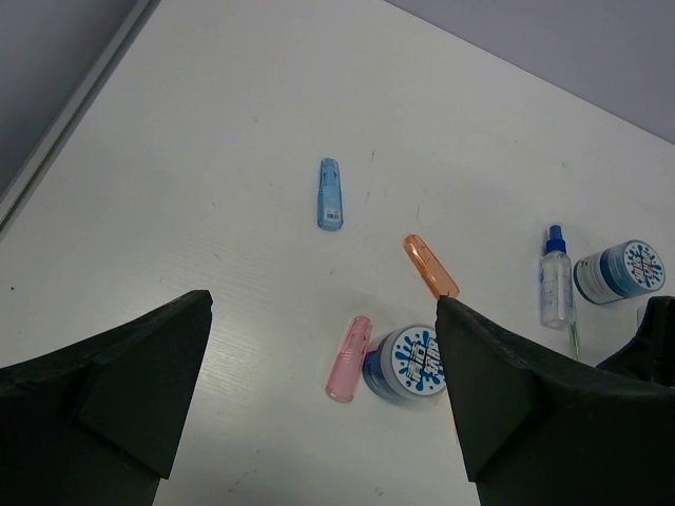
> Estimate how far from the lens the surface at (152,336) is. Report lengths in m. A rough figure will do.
0.10
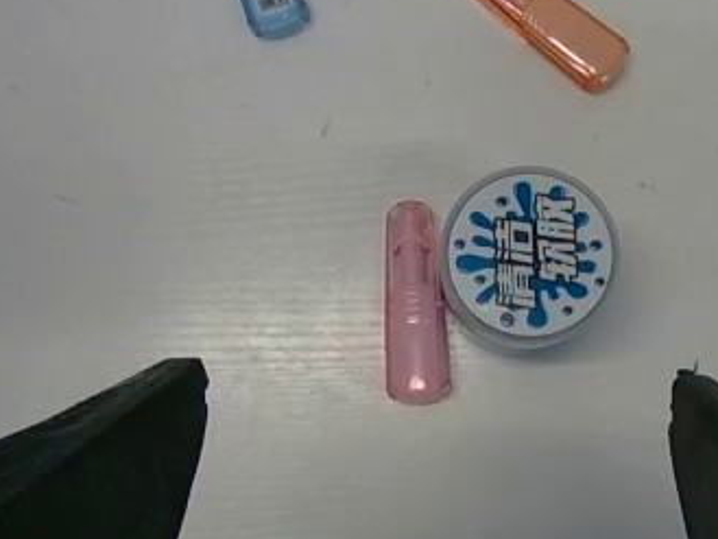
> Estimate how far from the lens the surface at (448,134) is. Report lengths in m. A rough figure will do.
0.38
